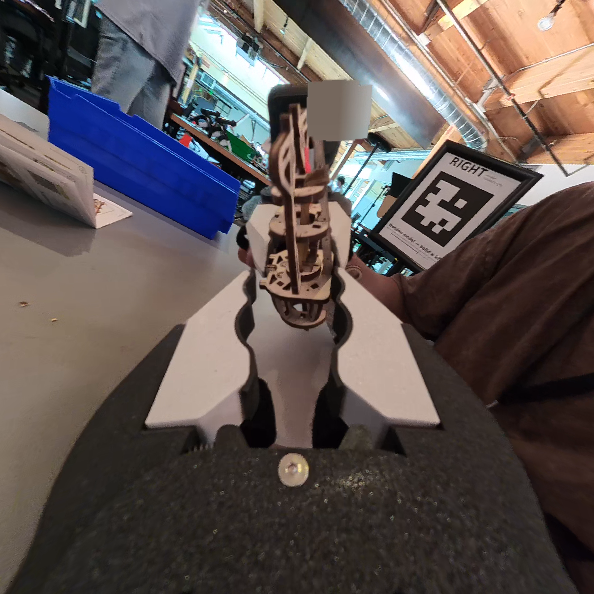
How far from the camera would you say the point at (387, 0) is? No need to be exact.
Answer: approximately 2.8m
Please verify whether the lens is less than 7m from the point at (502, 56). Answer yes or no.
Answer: yes
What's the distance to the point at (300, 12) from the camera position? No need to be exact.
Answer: approximately 3.1m
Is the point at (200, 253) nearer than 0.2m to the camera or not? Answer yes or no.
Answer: no
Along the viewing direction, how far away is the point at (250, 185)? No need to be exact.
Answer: approximately 2.6m
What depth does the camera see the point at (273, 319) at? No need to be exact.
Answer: approximately 0.4m
